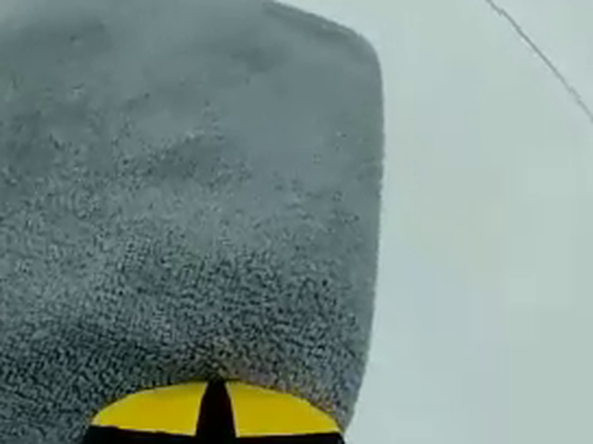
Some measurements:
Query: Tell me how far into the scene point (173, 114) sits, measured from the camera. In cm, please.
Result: 14 centimetres
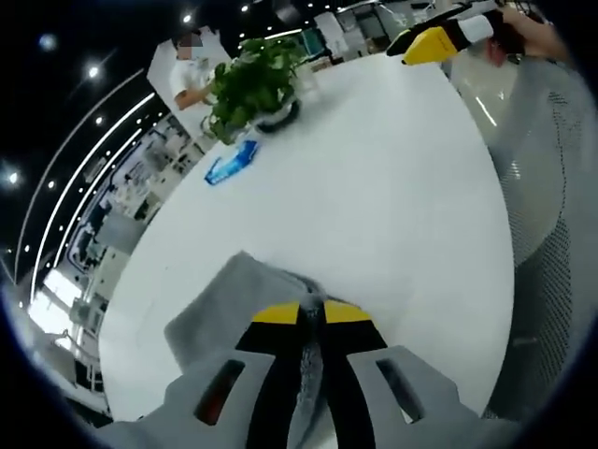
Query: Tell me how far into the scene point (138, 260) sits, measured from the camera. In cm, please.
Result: 55 centimetres
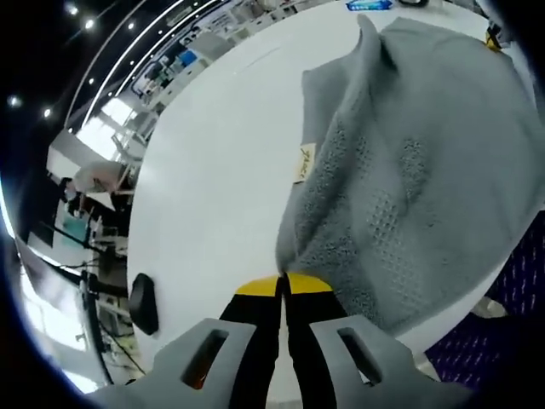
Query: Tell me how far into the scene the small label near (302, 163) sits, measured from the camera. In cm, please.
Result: 16 centimetres
